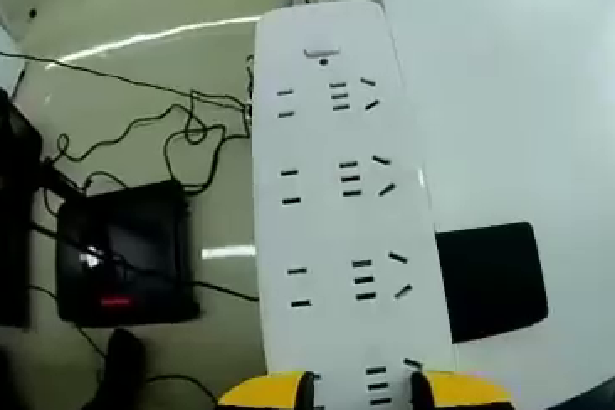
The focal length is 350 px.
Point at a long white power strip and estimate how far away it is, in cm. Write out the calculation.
Location: (341, 210)
Edges: (256, 245), (432, 220)
Size in pixels = √((432 - 256)² + (245 - 220)²) = 178 px
Real size ≈ 7.2 cm
Distance from the camera = focal length · real size / size in pixels = 350 · 7.2 / 178 = 14.2 cm
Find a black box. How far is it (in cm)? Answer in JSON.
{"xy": [123, 252], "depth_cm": 76.8}
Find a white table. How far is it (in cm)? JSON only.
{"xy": [602, 59], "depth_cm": 22.3}
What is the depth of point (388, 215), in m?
0.143
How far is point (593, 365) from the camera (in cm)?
14.4
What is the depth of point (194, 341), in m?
0.796
